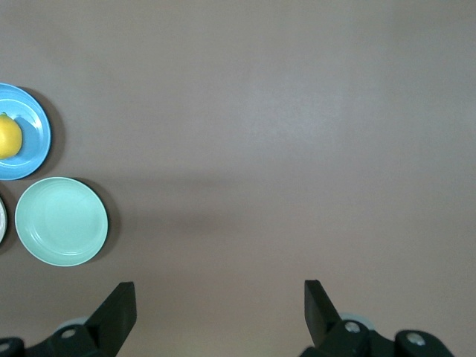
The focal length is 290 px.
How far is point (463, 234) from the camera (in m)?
0.636
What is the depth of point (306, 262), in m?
0.646
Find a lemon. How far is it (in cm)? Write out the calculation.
Position in the image: (8, 137)
Endpoints: (11, 118), (11, 156)
Size in pixels = 156 - 118 = 38 px
Actual size ≈ 7.6 cm
Depth = focal length · actual size / size in pixels = 290 · 7.6 / 38 = 58.0 cm
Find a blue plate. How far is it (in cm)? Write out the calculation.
Position in the image: (30, 140)
Endpoints: (26, 91), (26, 176)
Size in pixels = 176 - 91 = 85 px
Actual size ≈ 17.5 cm
Depth = focal length · actual size / size in pixels = 290 · 17.5 / 85 = 59.7 cm
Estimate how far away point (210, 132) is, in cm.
60.9
